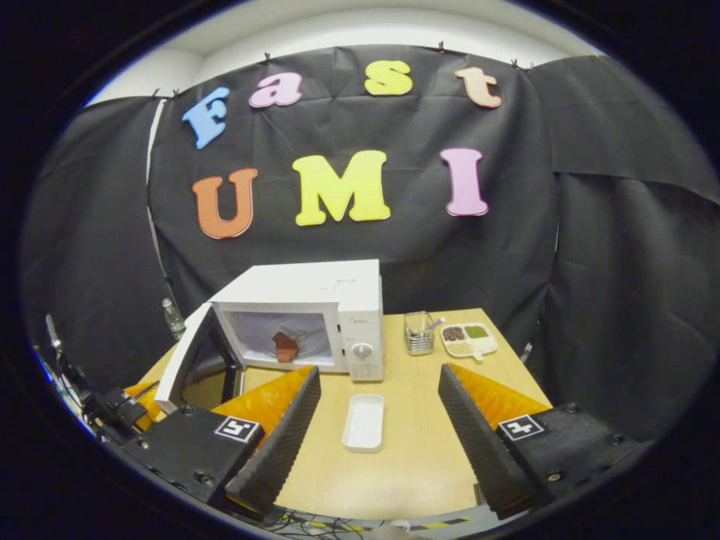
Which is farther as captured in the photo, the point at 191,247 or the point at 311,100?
the point at 191,247

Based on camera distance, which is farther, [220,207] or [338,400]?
[220,207]

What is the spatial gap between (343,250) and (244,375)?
24.68 inches

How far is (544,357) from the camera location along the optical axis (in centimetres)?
90.3

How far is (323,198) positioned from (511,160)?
78.6 centimetres

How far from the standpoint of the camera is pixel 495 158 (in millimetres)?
725

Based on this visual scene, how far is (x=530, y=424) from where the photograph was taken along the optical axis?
0.176 ft

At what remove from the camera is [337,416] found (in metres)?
0.442

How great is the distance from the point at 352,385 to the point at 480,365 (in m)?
0.354

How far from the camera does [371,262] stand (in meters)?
0.717

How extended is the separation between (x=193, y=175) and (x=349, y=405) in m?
1.135

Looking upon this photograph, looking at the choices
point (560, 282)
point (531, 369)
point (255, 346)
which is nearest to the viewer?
point (255, 346)

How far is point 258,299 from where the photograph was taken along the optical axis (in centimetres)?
51.4

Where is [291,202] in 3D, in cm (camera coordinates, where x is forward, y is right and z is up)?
(89.3, -27.4, 30.6)

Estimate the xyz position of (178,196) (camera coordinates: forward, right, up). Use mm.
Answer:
(808, -833, 384)

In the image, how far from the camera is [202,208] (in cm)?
84.3

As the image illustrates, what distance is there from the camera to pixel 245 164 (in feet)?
2.662

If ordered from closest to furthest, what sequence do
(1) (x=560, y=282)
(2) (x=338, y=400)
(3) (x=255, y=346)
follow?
1. (2) (x=338, y=400)
2. (3) (x=255, y=346)
3. (1) (x=560, y=282)

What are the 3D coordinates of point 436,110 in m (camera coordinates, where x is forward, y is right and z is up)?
(0.709, 0.287, 0.720)

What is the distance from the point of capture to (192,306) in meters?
0.986

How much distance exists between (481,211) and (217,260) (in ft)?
3.673

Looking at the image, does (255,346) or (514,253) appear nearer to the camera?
(255,346)

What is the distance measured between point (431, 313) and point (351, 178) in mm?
666
